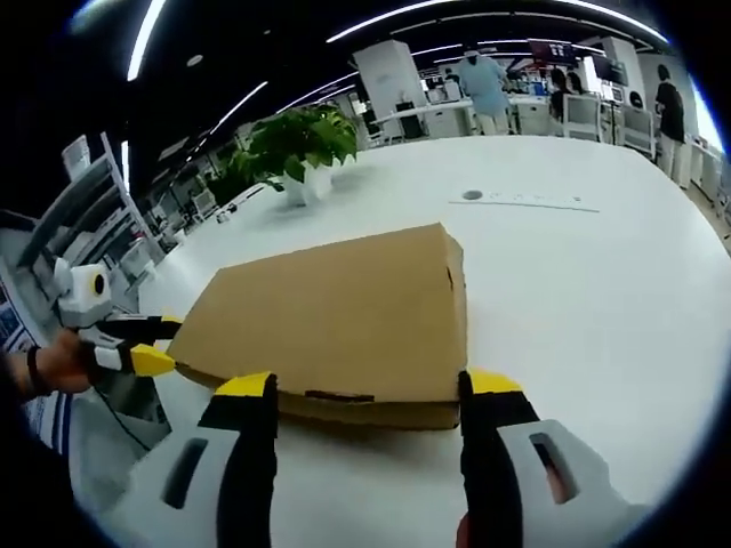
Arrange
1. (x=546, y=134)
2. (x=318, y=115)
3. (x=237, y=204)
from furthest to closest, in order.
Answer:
(x=546, y=134)
(x=237, y=204)
(x=318, y=115)

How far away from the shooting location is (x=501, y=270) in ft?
0.834

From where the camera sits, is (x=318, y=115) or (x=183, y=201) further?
(x=183, y=201)

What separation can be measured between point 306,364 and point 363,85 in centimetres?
608.7

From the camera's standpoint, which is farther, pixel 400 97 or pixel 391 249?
pixel 400 97

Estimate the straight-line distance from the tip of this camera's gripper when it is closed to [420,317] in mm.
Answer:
34

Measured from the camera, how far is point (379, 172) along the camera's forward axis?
0.692m

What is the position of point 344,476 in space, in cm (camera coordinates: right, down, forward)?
(-1.8, 16.7, 14.0)

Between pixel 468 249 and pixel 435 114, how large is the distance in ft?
9.746

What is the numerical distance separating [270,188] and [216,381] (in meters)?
1.219

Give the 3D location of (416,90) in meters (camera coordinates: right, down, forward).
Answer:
(1.078, -3.896, 4.085)

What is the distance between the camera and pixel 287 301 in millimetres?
174

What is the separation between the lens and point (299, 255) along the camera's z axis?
0.710 ft

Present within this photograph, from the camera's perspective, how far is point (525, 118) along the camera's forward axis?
1.827m

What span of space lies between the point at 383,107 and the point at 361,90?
2.551 feet

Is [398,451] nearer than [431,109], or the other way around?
[398,451]

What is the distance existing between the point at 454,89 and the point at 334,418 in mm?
5507

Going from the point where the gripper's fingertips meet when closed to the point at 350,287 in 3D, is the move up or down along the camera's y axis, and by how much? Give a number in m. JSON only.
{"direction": "up", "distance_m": 0.044}

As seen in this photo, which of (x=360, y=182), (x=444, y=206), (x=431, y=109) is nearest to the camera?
(x=444, y=206)

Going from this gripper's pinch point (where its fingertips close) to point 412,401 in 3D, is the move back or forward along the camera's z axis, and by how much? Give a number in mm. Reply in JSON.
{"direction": "back", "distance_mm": 33}

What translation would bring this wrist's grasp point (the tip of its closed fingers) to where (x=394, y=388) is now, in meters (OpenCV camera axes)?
(0.002, 0.000, -0.026)

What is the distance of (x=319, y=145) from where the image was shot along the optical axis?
549mm

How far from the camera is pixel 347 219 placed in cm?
49.4

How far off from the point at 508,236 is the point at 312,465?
35.5 cm

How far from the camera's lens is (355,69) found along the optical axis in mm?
4283

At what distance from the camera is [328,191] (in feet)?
2.275

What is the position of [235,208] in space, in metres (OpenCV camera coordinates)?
(-0.695, -0.329, 1.117)
